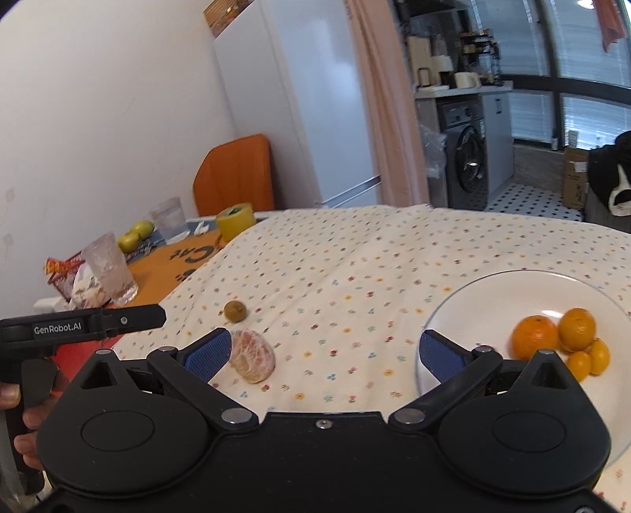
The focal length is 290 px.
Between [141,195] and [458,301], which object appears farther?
[141,195]

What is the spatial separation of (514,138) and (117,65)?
2.89m

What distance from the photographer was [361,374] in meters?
0.24

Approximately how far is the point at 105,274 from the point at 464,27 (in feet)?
9.91

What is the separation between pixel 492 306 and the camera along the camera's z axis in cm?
23.2

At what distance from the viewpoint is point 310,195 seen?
1074 millimetres

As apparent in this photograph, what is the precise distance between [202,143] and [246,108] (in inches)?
10.87

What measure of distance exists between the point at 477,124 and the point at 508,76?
0.97 meters

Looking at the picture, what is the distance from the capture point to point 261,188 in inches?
41.71

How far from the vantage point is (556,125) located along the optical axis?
168.8 cm

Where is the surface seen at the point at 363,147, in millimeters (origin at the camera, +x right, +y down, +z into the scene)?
(158, -453, 1110)

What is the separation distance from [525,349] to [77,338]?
31.3cm

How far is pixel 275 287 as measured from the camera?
386mm

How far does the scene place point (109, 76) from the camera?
824 millimetres

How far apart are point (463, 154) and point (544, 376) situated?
178.4 centimetres

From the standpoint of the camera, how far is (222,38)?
94.9cm

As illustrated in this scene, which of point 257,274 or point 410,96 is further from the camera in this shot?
point 410,96

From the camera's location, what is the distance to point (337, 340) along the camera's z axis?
282mm

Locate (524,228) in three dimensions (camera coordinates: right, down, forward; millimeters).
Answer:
(298, -48, 363)

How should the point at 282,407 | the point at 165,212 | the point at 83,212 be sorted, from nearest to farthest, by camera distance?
1. the point at 282,407
2. the point at 165,212
3. the point at 83,212

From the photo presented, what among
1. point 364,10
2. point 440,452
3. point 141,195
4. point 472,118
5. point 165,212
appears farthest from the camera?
point 472,118

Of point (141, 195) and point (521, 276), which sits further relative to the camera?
point (141, 195)

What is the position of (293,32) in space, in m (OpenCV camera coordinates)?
(-0.106, -0.779, 0.775)
